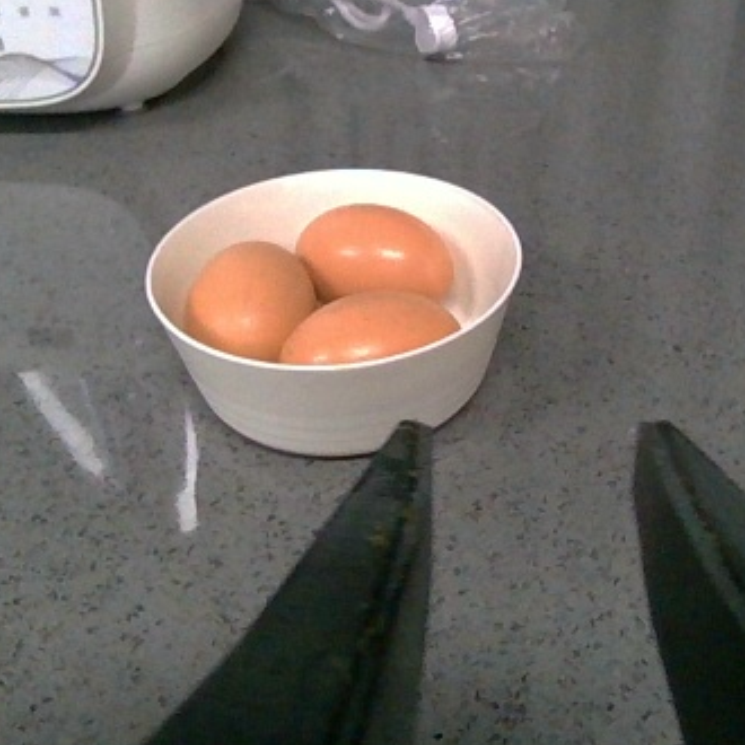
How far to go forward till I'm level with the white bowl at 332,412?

0.117 meters

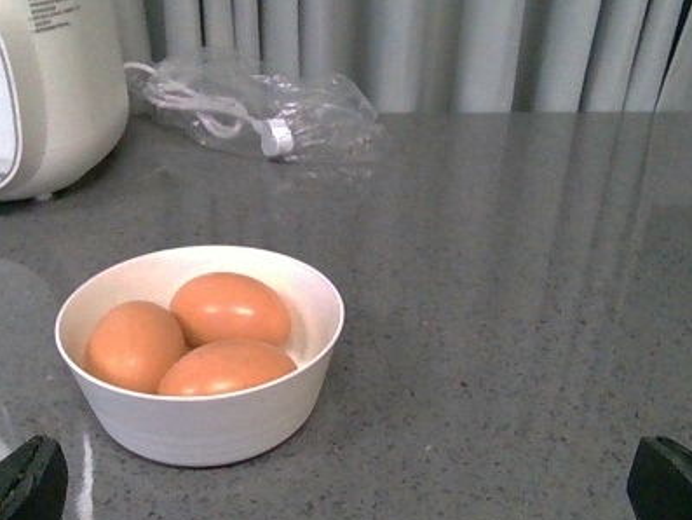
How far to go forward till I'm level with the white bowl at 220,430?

0.117 meters

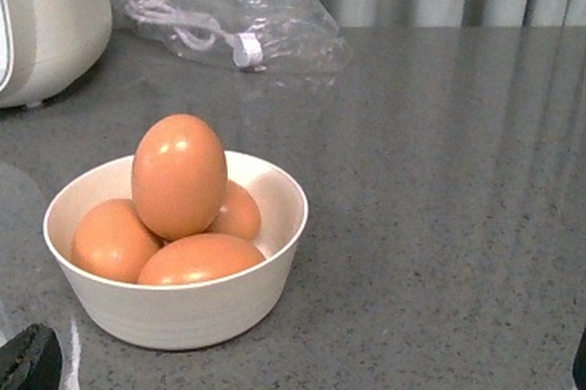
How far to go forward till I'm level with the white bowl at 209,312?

0.120 meters

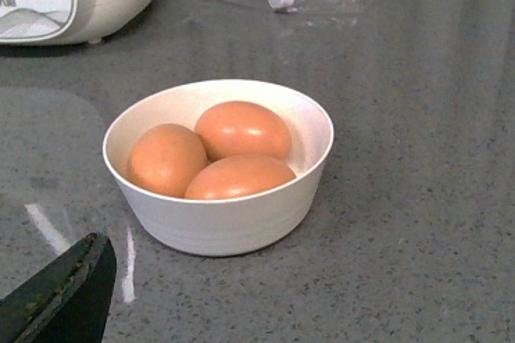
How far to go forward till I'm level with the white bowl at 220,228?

0.116 meters

